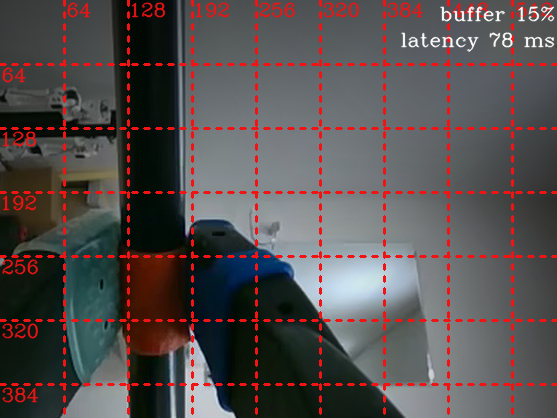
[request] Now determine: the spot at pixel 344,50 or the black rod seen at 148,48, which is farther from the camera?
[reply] the spot at pixel 344,50
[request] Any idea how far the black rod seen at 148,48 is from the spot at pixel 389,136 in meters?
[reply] roughly 2.13m
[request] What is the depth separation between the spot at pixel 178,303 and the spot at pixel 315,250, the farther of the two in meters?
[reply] roughly 2.44m
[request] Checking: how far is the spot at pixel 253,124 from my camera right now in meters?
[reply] roughly 2.06m
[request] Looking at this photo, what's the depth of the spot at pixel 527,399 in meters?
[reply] roughly 2.32m
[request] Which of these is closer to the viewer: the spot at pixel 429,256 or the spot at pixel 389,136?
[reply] the spot at pixel 389,136
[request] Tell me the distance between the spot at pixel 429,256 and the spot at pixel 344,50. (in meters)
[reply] roughly 1.14m
